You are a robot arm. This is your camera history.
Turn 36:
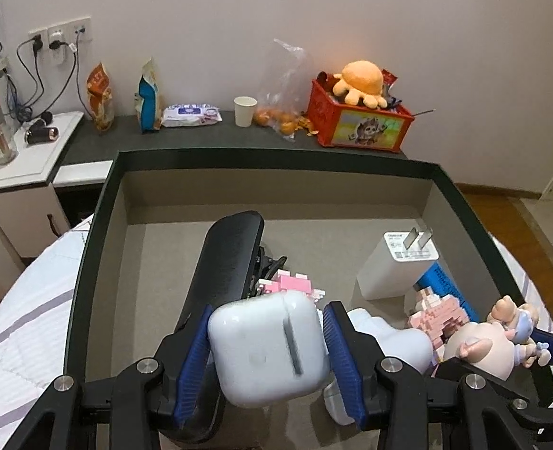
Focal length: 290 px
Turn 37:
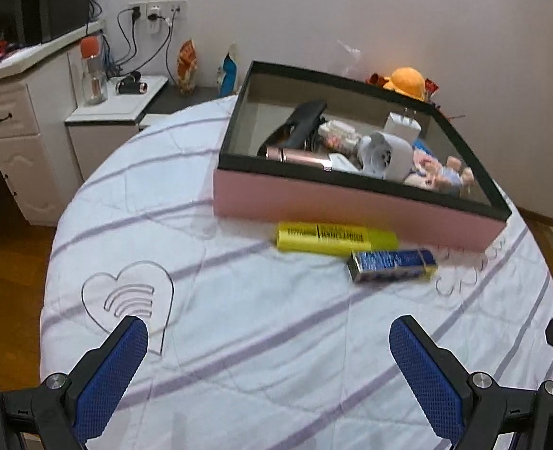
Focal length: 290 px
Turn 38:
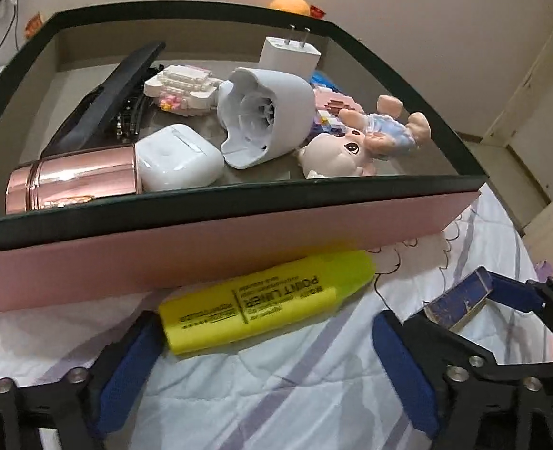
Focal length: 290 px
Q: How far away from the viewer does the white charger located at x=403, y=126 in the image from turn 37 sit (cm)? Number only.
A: 30.9
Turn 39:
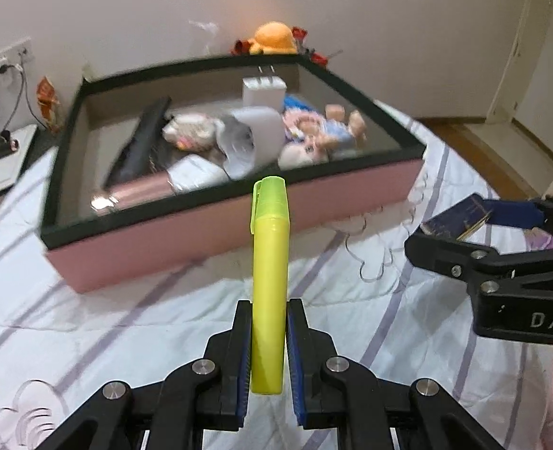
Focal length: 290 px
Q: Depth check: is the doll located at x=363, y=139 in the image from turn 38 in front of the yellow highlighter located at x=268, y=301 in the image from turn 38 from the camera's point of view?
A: nope
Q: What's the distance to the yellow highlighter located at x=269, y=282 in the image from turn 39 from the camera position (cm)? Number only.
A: 10.9
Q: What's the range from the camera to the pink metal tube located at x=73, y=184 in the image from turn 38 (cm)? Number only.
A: 8.0
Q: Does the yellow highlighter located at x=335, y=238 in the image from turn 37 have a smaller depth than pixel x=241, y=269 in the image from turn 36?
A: nope
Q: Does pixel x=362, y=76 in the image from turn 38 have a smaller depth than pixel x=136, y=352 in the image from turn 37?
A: nope
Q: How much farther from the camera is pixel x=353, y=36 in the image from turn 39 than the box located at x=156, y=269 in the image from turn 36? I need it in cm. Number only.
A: 101.5
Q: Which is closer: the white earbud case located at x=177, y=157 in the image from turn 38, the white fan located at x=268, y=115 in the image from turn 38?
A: white earbud case
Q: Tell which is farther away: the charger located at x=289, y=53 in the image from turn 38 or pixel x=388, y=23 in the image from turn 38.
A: pixel x=388, y=23 in the image from turn 38
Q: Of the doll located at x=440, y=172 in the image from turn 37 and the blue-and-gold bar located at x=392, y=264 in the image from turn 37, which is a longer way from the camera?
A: doll
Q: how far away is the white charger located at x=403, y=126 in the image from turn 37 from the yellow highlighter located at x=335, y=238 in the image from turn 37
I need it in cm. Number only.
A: 18.4
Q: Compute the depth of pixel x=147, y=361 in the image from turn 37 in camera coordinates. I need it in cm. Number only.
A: 14.7
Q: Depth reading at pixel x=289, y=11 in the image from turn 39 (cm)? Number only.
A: 100.0
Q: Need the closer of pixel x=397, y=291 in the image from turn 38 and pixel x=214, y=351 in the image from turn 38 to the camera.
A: pixel x=214, y=351 in the image from turn 38
